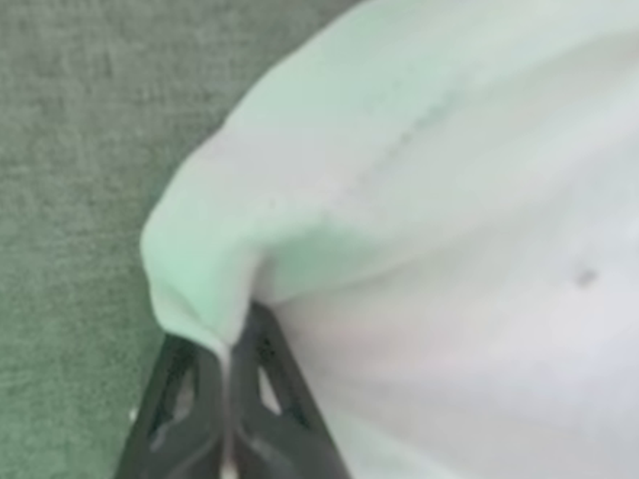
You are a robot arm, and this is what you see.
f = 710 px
<question>what is distance of the spot at (449, 282) to the camera
I need it in millimetres. Just the number.</question>
<answer>99</answer>
<question>Work out how far the spot at (76, 172) is from the spot at (607, 60). I need it in millimetres. Just the number.</question>
<answer>69</answer>
<question>Judging from the image, how far is the spot at (625, 156) from the spot at (108, 401) in millimetres? Just the number.</question>
<answer>78</answer>
<question>Where along the depth axis is the spot at (108, 401), counting from the camera in millimetres? Just the number.</question>
<answer>100</answer>
<question>Depth estimate for the spot at (607, 60), please. I need it in millimetres. Just the number.</question>
<answer>92</answer>
<question>What's the camera depth reading for the spot at (625, 156) in millimetres? Just the number.</question>
<answer>99</answer>
<question>Estimate, in the real 3D scene, the distance from the spot at (449, 282) to the spot at (533, 219). I need it in millimetres. Just the number.</question>
<answer>14</answer>
